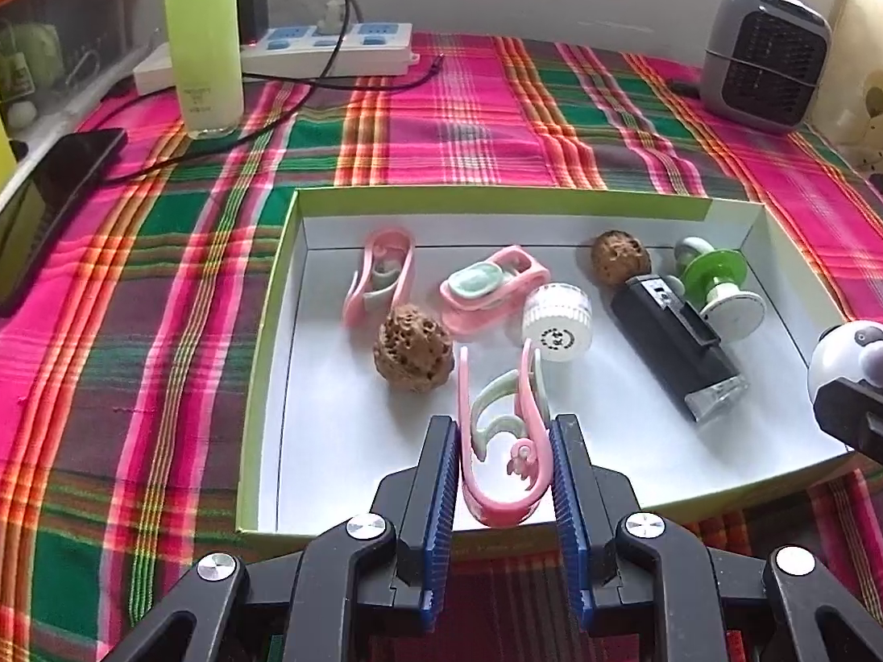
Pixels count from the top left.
Q1. Exceeds 5 cm in width: the white cap seen at <557, 321>?
A1. No

Q2. Tell which is farther away: the green-and-white spool seen at <721, 283> or the pink-and-green clip seen at <503, 440>.
A2. The green-and-white spool, it's more distant.

Q3. What's the distance from my viewpoint to the grey heater seen at <763, 59>?
A3. About 35.7 cm from the camera.

Q4. How far back from the lens is the white cap seen at <557, 321>?
A4. It's 18.2 cm away.

Q5. Checking: how far is the green bottle seen at <201, 29> from my camera right now?
A5. Somewhere near 23.1 cm.

